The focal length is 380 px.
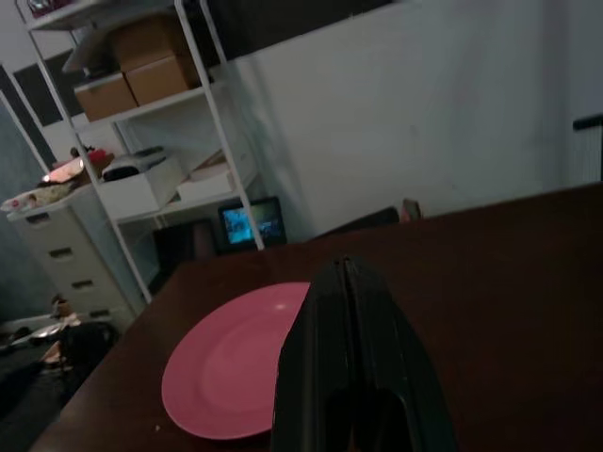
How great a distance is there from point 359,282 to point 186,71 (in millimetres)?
1136

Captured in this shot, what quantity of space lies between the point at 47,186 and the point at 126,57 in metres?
0.506

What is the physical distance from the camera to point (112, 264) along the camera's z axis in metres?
1.259

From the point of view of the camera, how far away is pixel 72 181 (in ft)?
4.128

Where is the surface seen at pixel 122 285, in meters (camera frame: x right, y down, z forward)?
(-0.608, 0.231, 1.282)

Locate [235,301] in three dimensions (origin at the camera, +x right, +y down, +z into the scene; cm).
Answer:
(-8.2, 10.3, 46.3)

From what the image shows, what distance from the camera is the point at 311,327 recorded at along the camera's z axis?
0.074 meters

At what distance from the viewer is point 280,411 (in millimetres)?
63

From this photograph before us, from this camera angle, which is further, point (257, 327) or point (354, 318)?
point (257, 327)

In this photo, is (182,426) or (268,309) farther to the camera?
(268,309)

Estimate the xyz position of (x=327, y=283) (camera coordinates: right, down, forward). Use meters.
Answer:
(0.006, 0.015, 0.087)

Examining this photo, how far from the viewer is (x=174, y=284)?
605 mm

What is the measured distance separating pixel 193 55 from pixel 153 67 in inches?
5.83

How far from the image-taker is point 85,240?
1.196 meters

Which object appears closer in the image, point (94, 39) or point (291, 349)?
point (291, 349)

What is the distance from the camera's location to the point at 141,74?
1080 millimetres

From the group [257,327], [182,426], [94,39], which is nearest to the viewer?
[182,426]

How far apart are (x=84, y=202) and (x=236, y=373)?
1.054 meters

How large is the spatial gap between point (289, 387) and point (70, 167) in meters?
1.464

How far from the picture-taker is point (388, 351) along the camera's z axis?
2.74 inches

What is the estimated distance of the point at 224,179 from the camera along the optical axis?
1136mm

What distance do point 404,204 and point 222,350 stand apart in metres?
0.890

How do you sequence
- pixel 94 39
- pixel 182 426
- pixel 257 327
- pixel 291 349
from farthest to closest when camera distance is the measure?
1. pixel 94 39
2. pixel 257 327
3. pixel 182 426
4. pixel 291 349
